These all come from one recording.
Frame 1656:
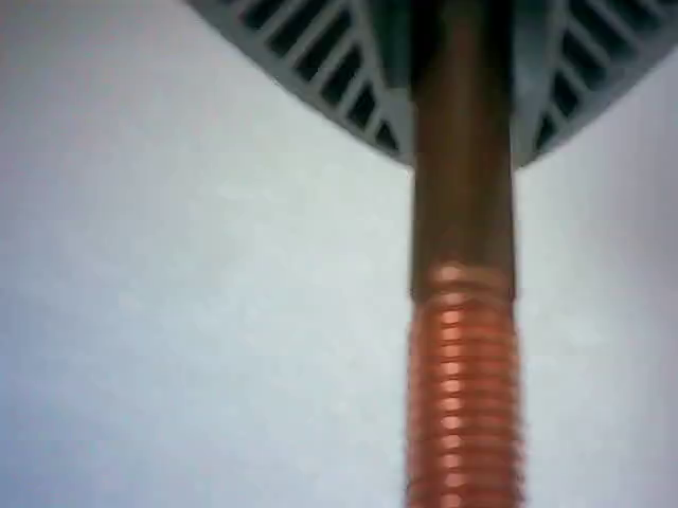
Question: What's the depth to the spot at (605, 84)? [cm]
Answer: Roughly 7.0 centimeters from the viewpoint.

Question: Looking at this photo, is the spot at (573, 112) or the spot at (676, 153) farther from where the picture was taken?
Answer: The spot at (676, 153), it's more distant.

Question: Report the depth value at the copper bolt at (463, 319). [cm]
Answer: It's roughly 6.5 centimeters from the lens.

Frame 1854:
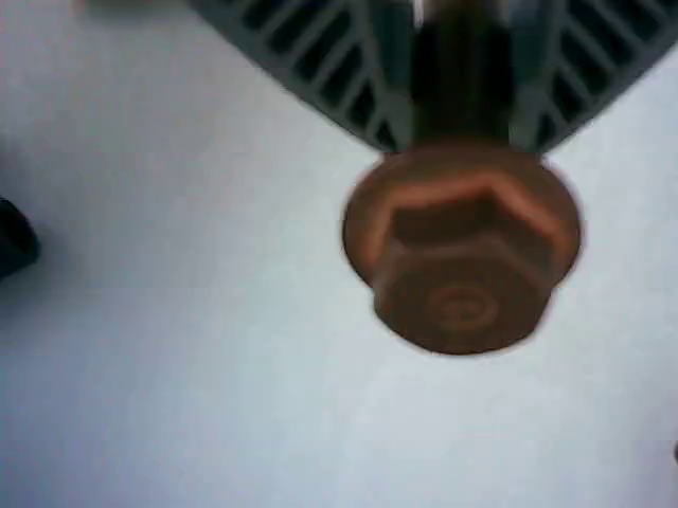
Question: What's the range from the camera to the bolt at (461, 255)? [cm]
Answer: About 5.6 centimeters from the camera.

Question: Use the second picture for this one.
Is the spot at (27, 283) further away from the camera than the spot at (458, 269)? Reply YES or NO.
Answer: YES

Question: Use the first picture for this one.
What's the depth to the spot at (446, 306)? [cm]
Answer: That's 6.6 centimeters.

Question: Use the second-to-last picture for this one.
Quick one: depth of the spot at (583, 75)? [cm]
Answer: Roughly 7.0 centimeters.

